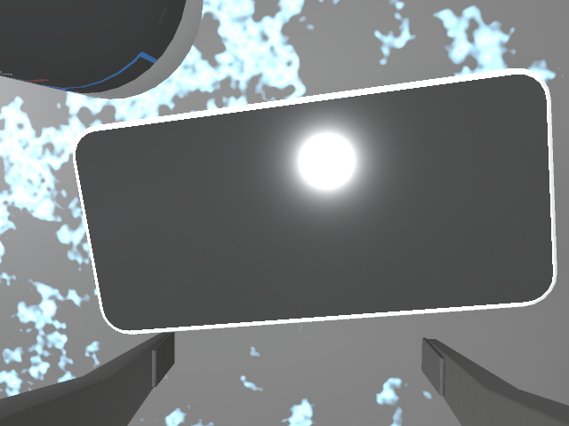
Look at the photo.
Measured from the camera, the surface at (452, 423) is 14 cm away.
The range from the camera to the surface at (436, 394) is 14 cm.
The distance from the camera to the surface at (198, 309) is 14 cm.
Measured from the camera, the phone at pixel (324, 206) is 13 cm away.
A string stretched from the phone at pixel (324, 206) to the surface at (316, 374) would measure 6 cm.
